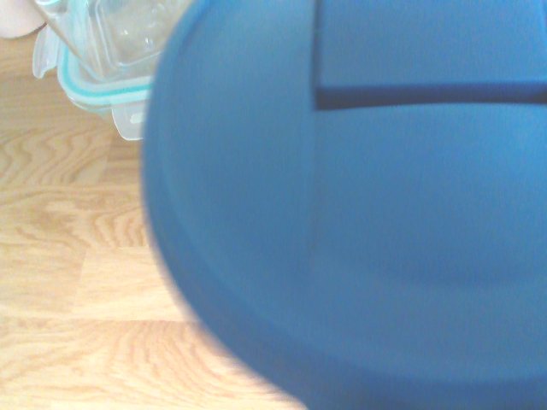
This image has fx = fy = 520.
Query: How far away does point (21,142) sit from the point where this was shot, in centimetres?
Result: 41.1
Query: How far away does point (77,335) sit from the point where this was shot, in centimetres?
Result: 33.8
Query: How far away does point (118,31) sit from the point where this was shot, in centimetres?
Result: 39.5
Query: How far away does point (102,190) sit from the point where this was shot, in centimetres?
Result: 38.2
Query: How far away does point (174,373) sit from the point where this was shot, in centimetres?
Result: 32.0
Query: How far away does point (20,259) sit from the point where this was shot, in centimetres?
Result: 36.7
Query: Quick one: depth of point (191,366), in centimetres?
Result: 32.0
